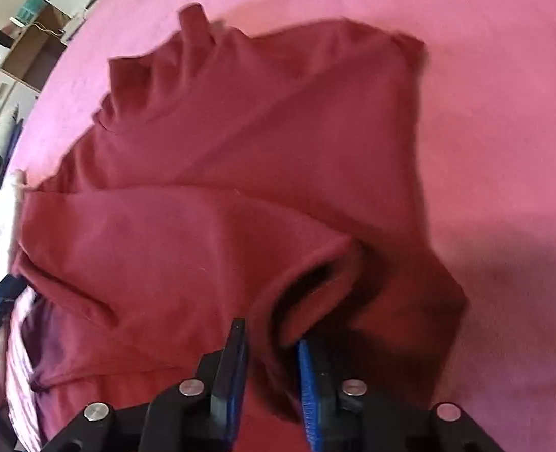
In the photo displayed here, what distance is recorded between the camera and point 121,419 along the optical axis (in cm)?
6.4

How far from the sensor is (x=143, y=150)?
0.221 meters

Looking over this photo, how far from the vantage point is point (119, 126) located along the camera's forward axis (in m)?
0.252

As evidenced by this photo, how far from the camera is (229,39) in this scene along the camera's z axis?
7.92 inches

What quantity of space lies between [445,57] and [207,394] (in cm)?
18.5

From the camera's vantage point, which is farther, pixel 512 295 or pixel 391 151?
pixel 391 151

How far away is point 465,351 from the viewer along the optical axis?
9.7 centimetres

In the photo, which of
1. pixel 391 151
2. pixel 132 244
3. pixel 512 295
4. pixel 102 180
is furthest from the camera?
pixel 102 180

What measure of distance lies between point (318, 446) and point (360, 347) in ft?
0.177

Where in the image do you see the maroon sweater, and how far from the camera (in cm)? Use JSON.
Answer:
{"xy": [237, 154], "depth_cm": 17.0}

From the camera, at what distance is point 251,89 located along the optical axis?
0.179 m

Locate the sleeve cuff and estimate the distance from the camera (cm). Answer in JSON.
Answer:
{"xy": [319, 276], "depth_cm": 11.7}

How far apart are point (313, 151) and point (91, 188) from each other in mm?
208

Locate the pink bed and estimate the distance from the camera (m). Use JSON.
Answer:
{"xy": [507, 42], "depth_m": 0.119}

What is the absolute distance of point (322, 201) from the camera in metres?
0.137

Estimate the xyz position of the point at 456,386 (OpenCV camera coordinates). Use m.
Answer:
(0.068, 0.059, 0.094)

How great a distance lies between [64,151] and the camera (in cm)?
35.3

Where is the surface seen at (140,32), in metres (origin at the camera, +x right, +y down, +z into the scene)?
(-0.196, -0.285, 0.362)

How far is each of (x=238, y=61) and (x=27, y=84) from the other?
208.5 cm

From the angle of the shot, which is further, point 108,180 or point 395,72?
point 108,180
